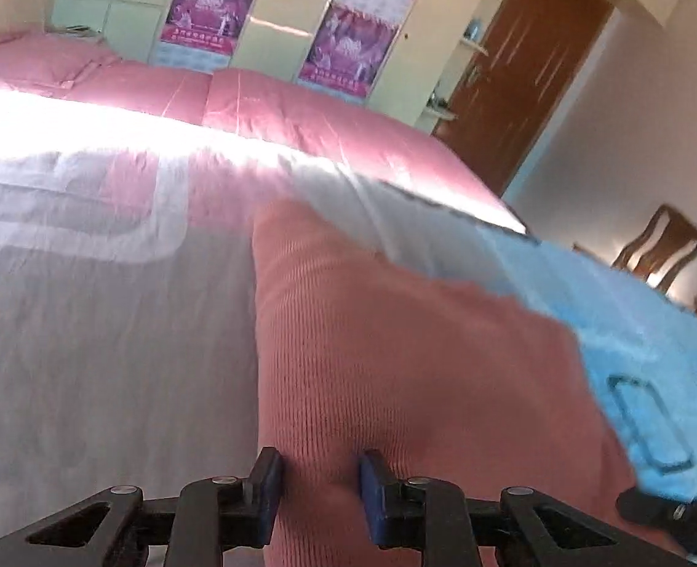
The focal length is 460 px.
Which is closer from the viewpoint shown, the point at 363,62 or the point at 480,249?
the point at 480,249

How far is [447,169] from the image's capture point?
1.621 meters

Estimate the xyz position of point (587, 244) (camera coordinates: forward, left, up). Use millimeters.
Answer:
(2879, -1643, 320)

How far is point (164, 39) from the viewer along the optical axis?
6.517ft

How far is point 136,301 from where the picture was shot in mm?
232

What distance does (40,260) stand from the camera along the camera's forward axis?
223 mm

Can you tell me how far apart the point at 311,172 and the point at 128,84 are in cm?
123.3

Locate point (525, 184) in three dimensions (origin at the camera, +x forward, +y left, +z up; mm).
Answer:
(3547, -1439, 844)

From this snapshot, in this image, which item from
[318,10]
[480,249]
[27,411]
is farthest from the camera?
[318,10]

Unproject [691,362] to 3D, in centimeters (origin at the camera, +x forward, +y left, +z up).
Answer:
(57.1, -54.3, -9.8)

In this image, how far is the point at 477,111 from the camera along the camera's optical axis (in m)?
3.127

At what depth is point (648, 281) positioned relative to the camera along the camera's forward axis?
7.743 ft

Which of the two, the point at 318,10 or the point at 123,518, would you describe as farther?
the point at 318,10

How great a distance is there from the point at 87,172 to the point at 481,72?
319.1 cm

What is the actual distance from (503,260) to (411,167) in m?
0.976

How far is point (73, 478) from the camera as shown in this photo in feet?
0.482

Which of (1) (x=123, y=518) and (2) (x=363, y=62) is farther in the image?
(2) (x=363, y=62)

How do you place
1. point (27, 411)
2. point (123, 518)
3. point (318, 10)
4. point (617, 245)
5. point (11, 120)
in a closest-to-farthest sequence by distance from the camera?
point (123, 518)
point (27, 411)
point (11, 120)
point (318, 10)
point (617, 245)

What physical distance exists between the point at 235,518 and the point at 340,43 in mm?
2548

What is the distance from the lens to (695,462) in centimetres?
36.2

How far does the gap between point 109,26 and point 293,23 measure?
93.8 cm

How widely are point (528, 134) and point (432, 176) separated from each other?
2374 millimetres

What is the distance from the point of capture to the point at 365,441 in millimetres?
150
